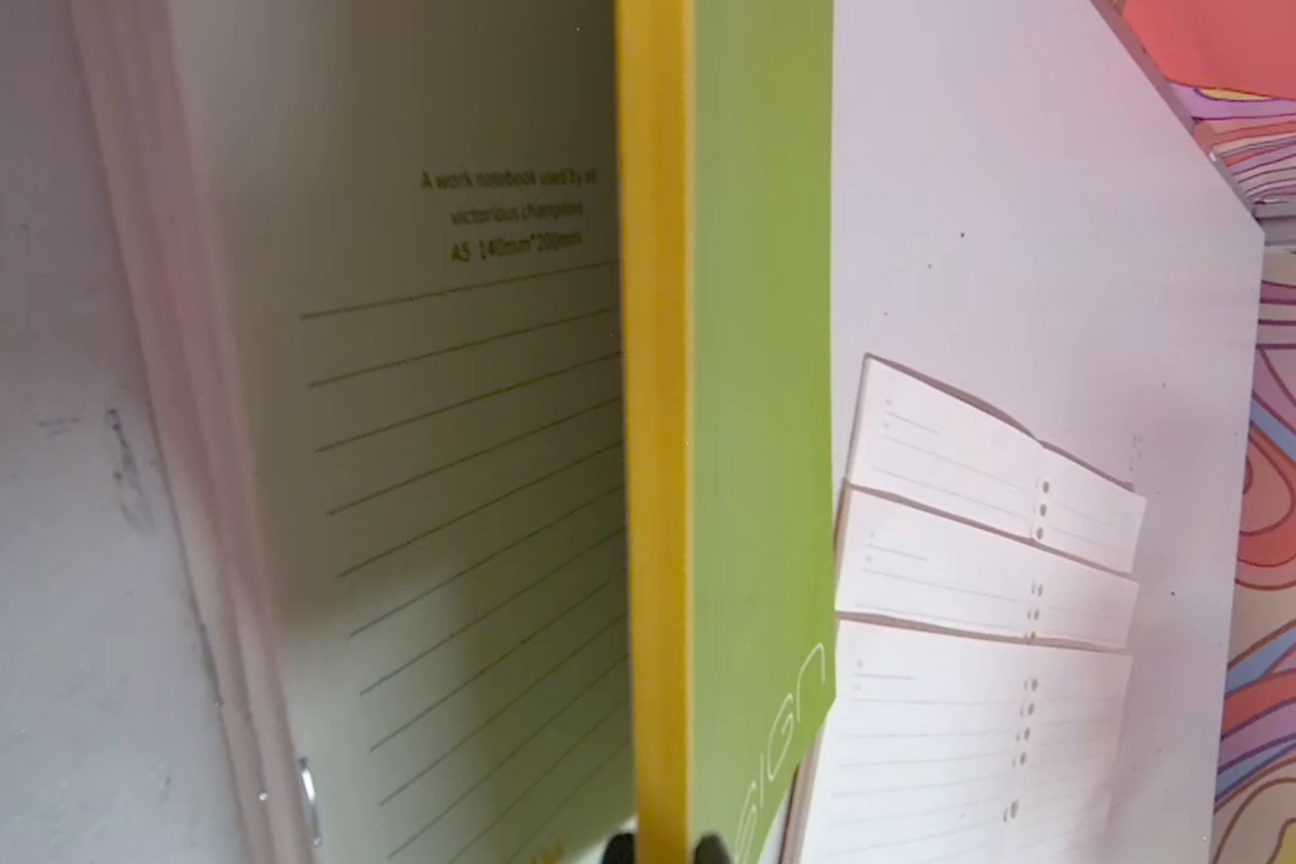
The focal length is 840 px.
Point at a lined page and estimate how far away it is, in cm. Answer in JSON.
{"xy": [937, 450], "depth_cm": 28.9}
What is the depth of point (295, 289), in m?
0.107
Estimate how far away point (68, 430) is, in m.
0.113
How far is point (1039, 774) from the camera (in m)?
0.381
